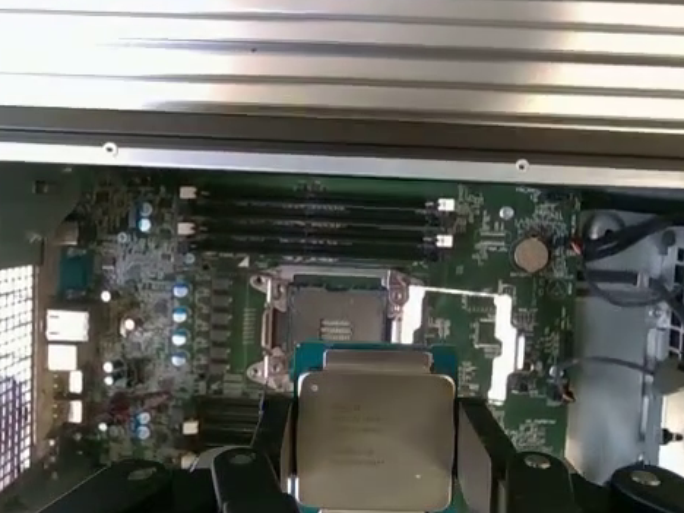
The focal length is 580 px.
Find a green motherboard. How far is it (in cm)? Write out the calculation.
Position in the image: (214, 271)
Opposite edges: (101, 316), (571, 327)
Size in pixels = √((571 − 101)² + (327 − 316)²) = 470 px
True size ≈ 28.3 cm
Depth = focal length × true size ÷ size in pixels = 580 × 28.3 ÷ 470 = 34.9 cm
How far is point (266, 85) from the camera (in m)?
0.190
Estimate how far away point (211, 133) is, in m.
0.192
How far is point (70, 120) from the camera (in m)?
0.192
